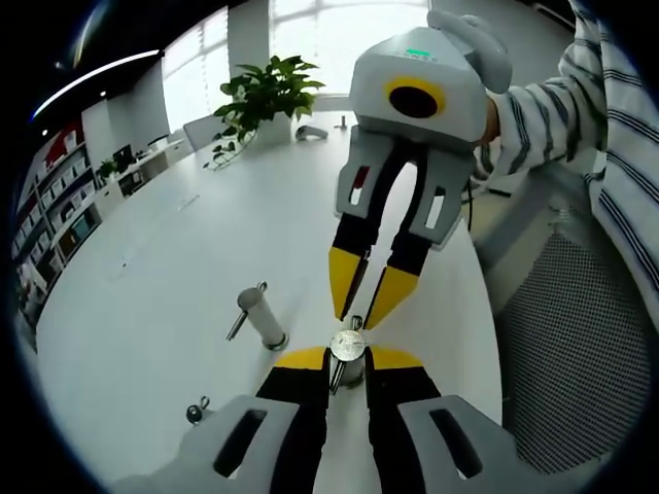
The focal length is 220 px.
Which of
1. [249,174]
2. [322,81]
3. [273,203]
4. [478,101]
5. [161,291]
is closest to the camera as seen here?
[478,101]

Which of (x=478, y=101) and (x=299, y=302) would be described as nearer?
(x=478, y=101)

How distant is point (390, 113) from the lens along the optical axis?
0.095 metres

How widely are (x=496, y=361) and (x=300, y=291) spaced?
0.213 m

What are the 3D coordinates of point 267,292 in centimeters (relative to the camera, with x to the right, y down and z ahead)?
(-8.3, 4.3, 22.4)

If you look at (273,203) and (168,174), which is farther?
(168,174)

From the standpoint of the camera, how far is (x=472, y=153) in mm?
108

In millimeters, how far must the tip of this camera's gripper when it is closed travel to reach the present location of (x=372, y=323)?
27

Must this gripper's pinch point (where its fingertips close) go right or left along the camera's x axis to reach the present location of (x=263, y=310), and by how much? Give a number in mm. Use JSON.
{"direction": "left", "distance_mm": 60}

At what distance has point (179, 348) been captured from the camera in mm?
165

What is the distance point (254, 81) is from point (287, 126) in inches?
9.25

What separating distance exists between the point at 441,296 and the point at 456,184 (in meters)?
0.135

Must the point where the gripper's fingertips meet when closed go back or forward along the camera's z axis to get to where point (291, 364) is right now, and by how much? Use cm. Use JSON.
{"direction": "back", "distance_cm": 2.9}

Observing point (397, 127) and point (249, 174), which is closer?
point (397, 127)

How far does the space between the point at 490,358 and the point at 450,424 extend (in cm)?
15.8

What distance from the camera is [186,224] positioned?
13.43 inches

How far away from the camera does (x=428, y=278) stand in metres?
0.231

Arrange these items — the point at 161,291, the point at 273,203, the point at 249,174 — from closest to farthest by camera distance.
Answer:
the point at 161,291
the point at 273,203
the point at 249,174

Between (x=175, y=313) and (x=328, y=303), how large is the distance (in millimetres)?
189

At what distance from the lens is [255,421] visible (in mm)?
50

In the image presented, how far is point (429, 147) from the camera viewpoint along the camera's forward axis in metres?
0.118

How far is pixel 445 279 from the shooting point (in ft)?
0.748

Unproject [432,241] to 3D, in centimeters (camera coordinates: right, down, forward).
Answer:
(5.3, -0.7, 12.2)

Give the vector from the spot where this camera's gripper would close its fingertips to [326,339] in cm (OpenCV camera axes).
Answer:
(-1.9, 1.9, 6.8)

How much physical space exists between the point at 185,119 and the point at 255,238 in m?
3.998

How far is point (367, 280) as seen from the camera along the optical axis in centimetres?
23.2

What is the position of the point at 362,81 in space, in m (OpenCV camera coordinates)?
(0.009, -0.081, 0.080)
